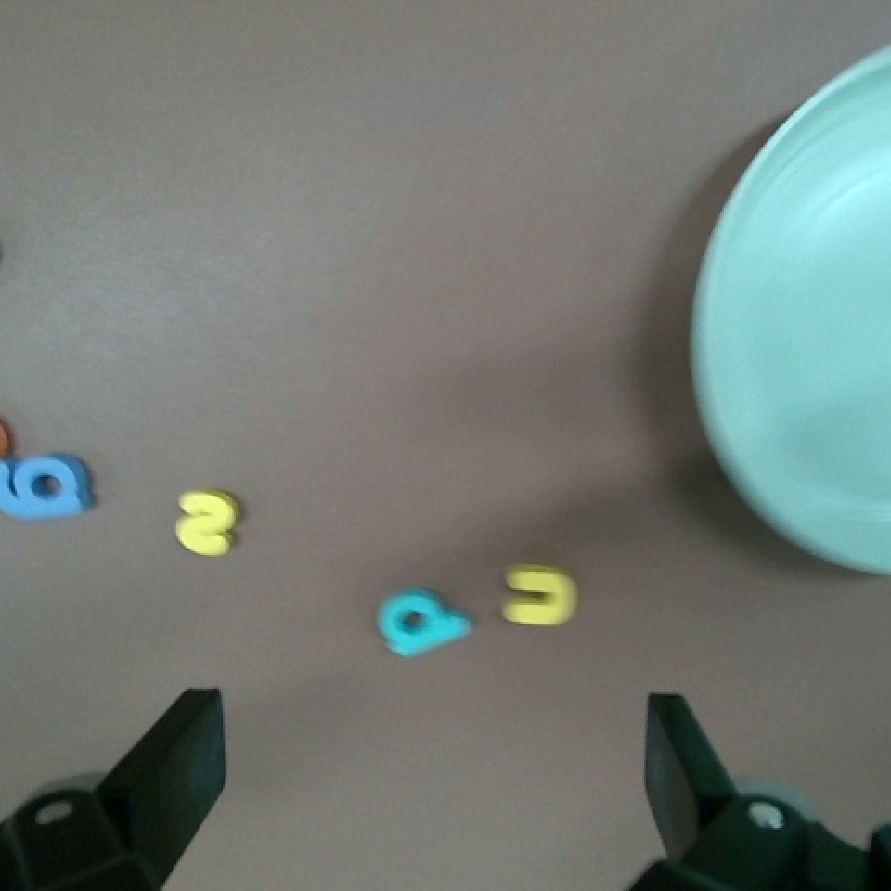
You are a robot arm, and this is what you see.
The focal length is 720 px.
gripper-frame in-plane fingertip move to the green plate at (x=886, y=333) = 17.1 centimetres right, 9.1 centimetres up
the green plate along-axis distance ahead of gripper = 13.1 centimetres
